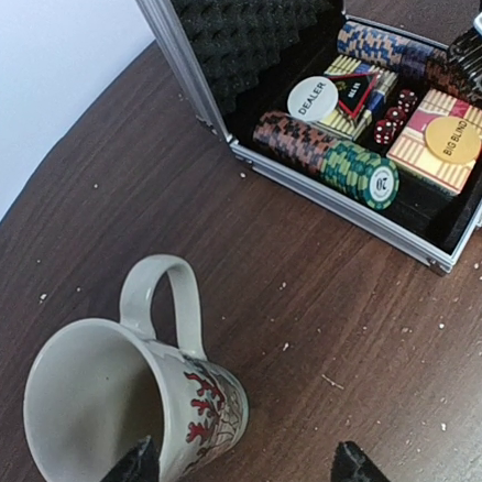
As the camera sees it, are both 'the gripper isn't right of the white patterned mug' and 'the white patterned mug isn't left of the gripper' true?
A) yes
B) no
B
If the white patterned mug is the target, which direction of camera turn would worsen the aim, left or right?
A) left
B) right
B
